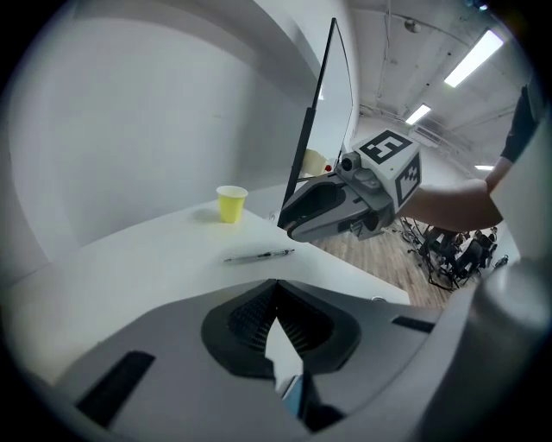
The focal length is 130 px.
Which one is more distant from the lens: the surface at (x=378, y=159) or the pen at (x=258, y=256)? The pen at (x=258, y=256)
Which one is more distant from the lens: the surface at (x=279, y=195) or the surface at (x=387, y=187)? The surface at (x=279, y=195)
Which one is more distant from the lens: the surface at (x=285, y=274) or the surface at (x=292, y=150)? The surface at (x=292, y=150)
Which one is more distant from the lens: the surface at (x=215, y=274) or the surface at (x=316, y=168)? The surface at (x=316, y=168)
